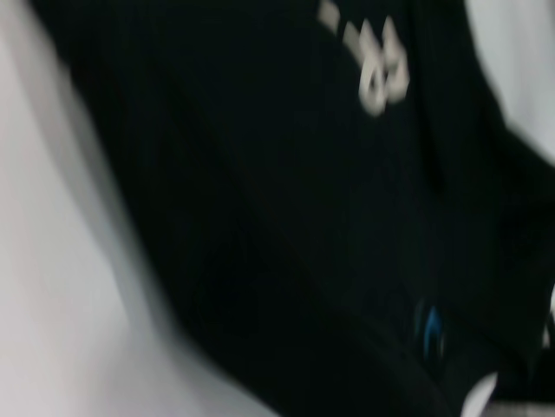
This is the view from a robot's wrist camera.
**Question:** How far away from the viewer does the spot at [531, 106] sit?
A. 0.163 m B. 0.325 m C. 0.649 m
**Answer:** C.

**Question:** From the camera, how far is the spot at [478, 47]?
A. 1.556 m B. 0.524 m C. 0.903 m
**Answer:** B.

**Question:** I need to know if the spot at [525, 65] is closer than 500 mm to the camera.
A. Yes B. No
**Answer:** B.

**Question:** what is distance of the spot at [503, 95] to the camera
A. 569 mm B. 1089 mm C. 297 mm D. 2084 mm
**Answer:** A.

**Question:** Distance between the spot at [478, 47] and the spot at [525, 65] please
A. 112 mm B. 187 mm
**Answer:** B.

